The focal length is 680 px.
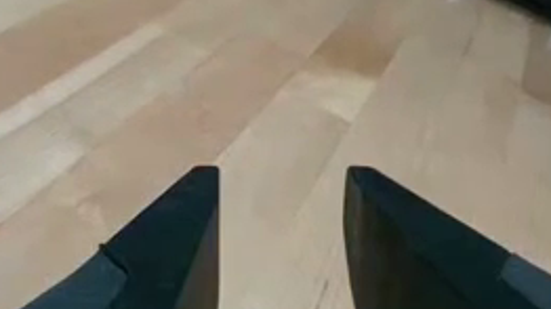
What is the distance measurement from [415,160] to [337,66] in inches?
3.71

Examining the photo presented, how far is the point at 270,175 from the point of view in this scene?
0.34m

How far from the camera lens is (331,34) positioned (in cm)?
49.6

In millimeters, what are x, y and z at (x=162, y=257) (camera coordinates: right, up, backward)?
(-13, -11, -76)

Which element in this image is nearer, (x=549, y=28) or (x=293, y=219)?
(x=293, y=219)

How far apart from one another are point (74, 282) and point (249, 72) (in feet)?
1.16

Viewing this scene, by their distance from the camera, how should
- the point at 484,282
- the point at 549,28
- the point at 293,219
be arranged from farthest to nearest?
1. the point at 549,28
2. the point at 293,219
3. the point at 484,282

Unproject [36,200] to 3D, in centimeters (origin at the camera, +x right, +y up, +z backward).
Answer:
(-9.9, -1.9, -27.7)

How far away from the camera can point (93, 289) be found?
68 mm

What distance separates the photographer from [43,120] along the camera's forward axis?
1.031ft

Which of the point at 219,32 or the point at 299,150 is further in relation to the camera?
the point at 219,32

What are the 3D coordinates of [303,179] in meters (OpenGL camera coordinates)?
(0.013, -0.012, -0.352)

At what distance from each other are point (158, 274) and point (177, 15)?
387 millimetres

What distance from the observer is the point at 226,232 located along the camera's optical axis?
0.990 ft

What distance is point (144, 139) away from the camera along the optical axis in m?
0.33

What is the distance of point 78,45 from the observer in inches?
14.68

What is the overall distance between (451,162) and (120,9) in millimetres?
223

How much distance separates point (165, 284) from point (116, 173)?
243 mm

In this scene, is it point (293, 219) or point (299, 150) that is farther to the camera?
point (299, 150)

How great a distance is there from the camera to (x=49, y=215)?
0.27 m

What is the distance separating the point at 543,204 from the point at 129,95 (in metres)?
0.25

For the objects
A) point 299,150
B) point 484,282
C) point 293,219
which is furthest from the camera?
point 299,150

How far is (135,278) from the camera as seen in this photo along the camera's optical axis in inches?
2.76
